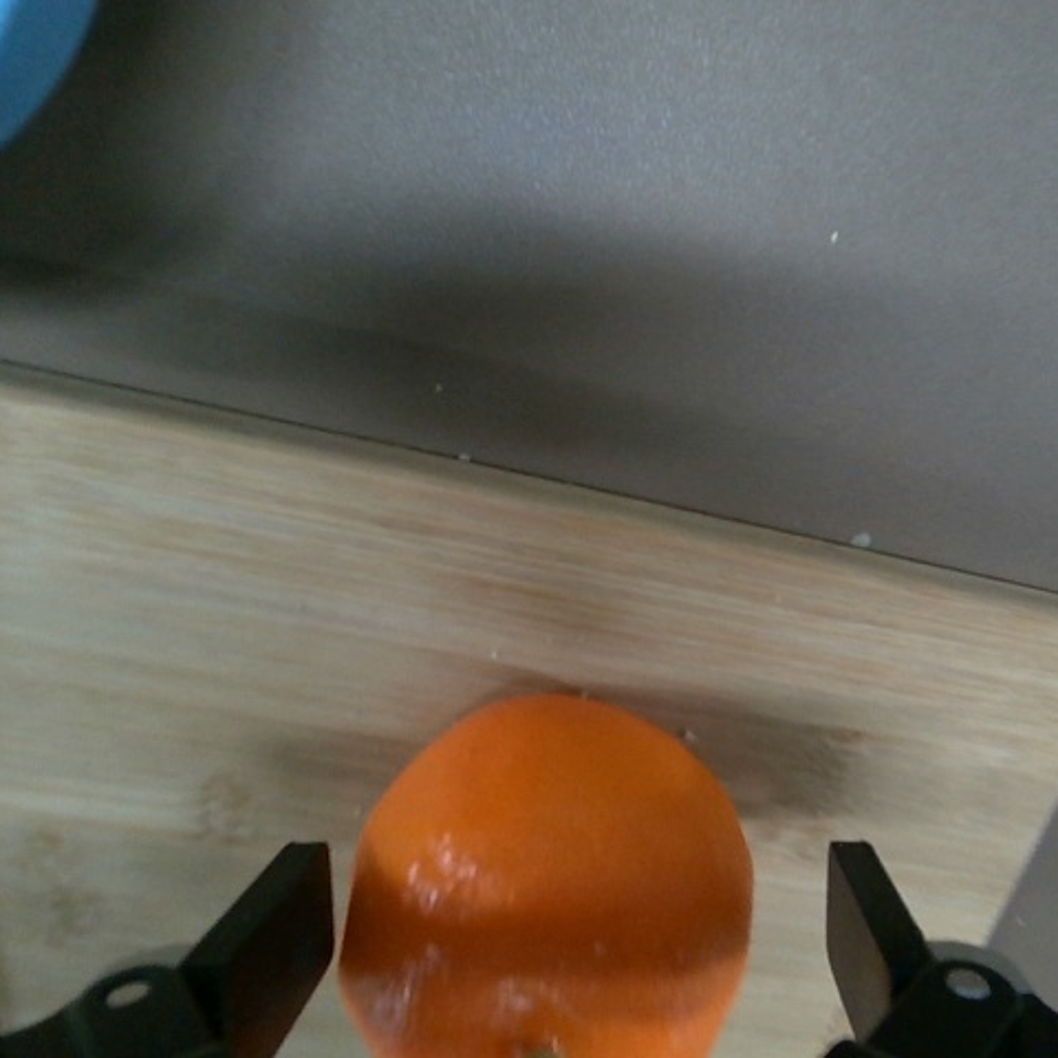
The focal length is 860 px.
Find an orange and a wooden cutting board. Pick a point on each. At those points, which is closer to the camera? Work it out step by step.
Orange: pixel (552, 893), depth ≈ 12.5 cm
Wooden cutting board: pixel (219, 618), depth ≈ 16.4 cm
Depths: 12.5 < 16.4
Closer to the camera: orange
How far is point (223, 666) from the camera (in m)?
0.168
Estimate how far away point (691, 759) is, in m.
0.156
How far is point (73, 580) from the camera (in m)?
0.159
